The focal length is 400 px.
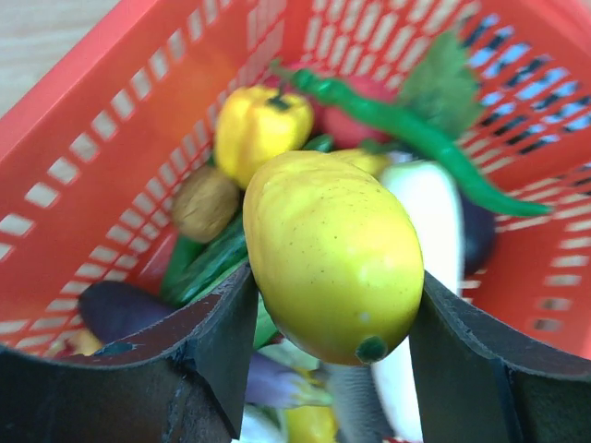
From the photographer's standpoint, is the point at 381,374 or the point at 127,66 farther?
the point at 381,374

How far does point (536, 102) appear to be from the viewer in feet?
0.97

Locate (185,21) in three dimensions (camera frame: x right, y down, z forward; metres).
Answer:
(-0.062, -0.113, 0.234)

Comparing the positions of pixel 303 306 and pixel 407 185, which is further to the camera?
pixel 407 185

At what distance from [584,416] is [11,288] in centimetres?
27.2

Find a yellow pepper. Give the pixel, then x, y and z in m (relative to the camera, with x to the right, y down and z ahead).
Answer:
(259,130), at (-0.028, -0.073, 0.326)

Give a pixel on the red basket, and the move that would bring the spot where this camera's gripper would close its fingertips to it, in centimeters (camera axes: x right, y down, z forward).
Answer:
[78,138], offset (-12.4, -6.1, 6.5)

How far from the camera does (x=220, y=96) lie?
33.3 cm

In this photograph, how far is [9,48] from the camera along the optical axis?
1.399 ft

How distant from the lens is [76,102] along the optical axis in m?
0.20

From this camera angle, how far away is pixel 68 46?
0.43 metres

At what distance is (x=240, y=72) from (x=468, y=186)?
8.19 inches

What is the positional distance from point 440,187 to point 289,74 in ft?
0.60

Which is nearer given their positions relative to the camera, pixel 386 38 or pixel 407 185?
pixel 407 185

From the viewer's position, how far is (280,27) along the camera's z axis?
0.36 m

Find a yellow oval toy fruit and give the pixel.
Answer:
(331, 249)

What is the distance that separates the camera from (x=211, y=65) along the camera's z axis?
0.29 metres

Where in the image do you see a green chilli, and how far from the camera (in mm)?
(419, 138), 281 mm

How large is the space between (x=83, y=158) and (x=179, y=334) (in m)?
0.18

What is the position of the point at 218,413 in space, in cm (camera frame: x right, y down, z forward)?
(-1.7, 4.4, 9.2)

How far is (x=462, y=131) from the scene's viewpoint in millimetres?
278
